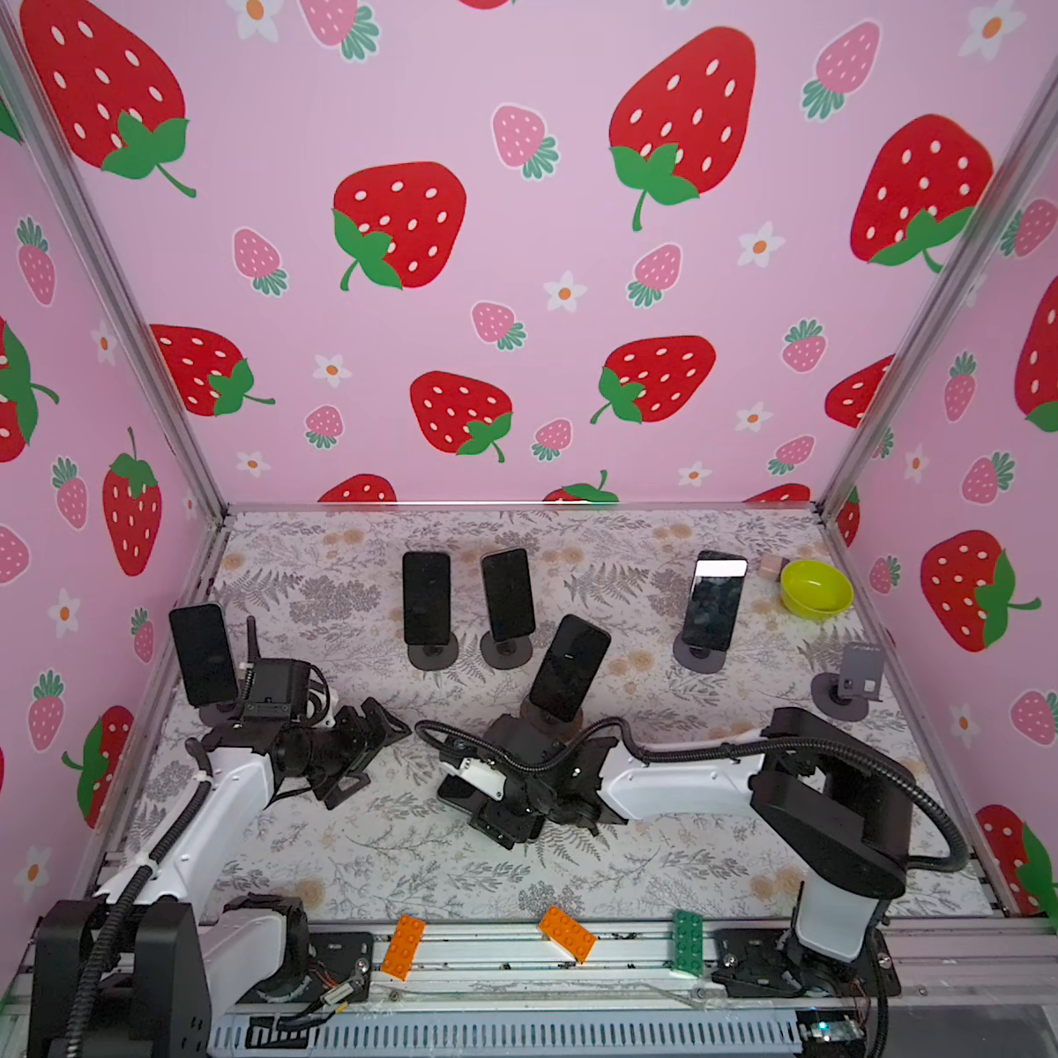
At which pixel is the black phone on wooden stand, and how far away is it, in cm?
(562, 679), 102.2 cm
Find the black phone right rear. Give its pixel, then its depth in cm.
(717, 584), 96.2 cm
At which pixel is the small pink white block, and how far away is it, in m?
(770, 564), 1.120 m
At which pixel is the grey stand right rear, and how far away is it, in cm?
(701, 660), 102.2 cm
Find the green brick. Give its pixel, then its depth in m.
(688, 927), 0.768 m
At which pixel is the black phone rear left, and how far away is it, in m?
(428, 589), 0.952 m
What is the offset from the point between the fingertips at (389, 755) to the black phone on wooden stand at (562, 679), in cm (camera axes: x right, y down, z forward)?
24.8, -7.1, 17.0
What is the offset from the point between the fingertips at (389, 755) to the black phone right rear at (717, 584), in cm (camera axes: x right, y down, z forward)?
47.3, -22.4, 11.1
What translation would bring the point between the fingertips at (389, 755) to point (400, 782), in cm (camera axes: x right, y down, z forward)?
0.9, 5.2, 4.8
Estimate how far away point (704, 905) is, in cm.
79.9
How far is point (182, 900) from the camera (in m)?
0.440
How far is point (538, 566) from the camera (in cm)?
114.5
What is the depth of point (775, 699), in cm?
98.1
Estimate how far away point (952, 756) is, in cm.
95.9
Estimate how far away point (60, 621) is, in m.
0.824
